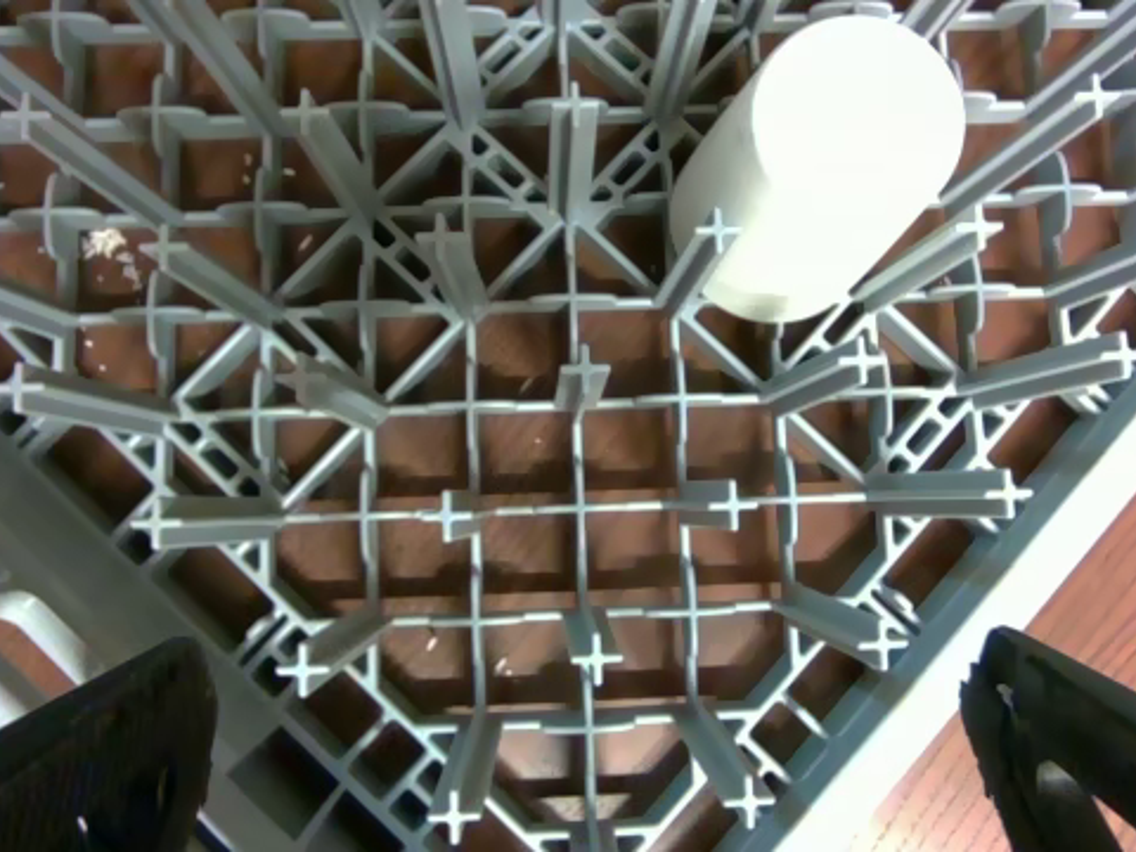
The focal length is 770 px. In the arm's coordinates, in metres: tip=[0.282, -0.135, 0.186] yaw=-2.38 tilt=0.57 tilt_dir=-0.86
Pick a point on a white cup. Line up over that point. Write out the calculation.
White cup: at (822, 164)
Where the gripper would land: (563, 591)
Gap right in the picture: about 0.064 m
Gap up in the picture: about 0.114 m
Picture right, in the arm's axes = (cos(yaw), sin(yaw)) = (cos(-2.38), sin(-2.38)) = (-0.724, -0.690)
Picture up, in the arm's axes = (-sin(yaw), cos(yaw)) = (0.690, -0.724)
Move = gap right * picture right + gap up * picture up = 0.064 * (-0.724, -0.690) + 0.114 * (0.690, -0.724) = (0.032, -0.127) m
Target = tip + move = (0.282, -0.135) + (0.032, -0.127) = (0.314, -0.262) m
Length of the move = sqrt(0.032^2 + (-0.127)^2) = 0.131 m
Lined up before moving (within 0.02 m)? 0.131 >= 0.02, so no
